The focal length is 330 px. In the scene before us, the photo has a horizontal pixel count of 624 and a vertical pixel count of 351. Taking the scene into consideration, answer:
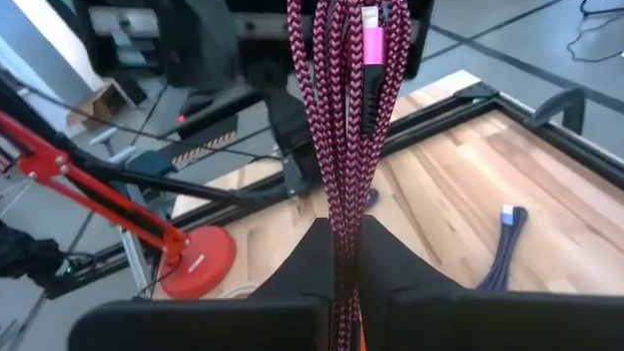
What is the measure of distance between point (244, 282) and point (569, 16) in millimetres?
2974

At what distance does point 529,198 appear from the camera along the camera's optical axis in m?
0.45

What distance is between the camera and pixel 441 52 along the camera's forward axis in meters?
2.67

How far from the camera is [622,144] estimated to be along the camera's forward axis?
141.1 cm

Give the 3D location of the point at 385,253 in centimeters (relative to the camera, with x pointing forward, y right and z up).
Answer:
(7.8, 1.8, -1.9)

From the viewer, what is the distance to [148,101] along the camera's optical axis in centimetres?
448.8

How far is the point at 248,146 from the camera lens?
2.61 meters

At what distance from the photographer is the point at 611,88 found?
1.68 metres

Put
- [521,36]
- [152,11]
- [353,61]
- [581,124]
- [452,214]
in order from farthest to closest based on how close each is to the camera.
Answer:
[521,36], [581,124], [452,214], [152,11], [353,61]

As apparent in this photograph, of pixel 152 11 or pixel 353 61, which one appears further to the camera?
pixel 152 11

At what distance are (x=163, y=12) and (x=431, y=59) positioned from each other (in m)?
2.84

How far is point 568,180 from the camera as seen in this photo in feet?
1.47

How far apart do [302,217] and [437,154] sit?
265 mm

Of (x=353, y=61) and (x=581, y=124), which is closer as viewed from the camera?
(x=353, y=61)

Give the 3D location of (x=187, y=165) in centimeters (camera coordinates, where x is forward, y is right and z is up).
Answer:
(259.7, -99.6, 7.6)

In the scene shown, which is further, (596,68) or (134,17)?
(596,68)

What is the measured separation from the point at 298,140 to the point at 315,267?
1.703ft

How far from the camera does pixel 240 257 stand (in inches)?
22.67

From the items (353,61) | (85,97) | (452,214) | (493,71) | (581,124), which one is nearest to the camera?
(353,61)

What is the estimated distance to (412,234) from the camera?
47.9 cm

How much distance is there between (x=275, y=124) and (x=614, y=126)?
174.3 centimetres

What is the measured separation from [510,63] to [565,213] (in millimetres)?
2193

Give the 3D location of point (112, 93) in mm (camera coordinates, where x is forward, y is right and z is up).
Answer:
(4678, -2904, 1190)
